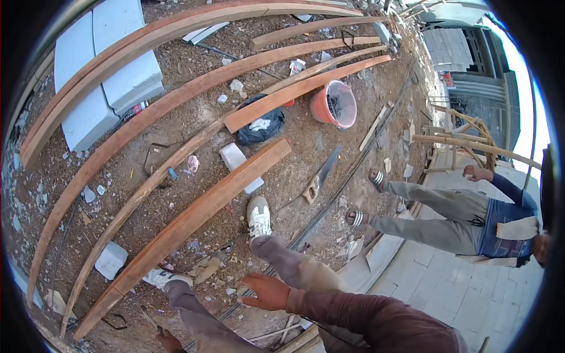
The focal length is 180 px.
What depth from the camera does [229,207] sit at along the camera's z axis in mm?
760

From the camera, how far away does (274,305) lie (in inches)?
13.39

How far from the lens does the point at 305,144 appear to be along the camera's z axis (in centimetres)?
88.7

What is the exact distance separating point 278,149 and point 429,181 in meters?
2.915

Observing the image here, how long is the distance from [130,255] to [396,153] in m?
2.191

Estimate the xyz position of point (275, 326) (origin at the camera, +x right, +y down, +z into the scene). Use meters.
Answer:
(-0.026, 1.102, 1.162)

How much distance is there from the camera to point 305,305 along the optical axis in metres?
0.322

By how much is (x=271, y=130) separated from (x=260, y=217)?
0.374 m

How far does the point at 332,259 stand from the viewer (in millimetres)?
1278

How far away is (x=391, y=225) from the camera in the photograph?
3.438 ft

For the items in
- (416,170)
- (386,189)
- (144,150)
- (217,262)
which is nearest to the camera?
(144,150)

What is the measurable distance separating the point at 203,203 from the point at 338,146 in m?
0.829

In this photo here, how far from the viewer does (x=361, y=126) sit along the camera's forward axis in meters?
1.140

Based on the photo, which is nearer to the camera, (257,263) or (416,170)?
(257,263)

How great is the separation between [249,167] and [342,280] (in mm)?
1263

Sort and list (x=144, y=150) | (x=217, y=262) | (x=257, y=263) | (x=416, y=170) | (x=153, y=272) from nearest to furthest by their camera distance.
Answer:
(x=144, y=150) → (x=153, y=272) → (x=217, y=262) → (x=257, y=263) → (x=416, y=170)

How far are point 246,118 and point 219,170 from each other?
0.780 ft

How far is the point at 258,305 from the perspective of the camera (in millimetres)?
350

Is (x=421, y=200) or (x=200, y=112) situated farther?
(x=421, y=200)

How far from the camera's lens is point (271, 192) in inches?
33.63

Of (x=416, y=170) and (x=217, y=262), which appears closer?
(x=217, y=262)

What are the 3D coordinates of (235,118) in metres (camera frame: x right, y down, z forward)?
(-0.147, -0.248, 0.581)

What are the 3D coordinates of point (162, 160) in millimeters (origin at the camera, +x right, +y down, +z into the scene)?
(-430, -109, 567)
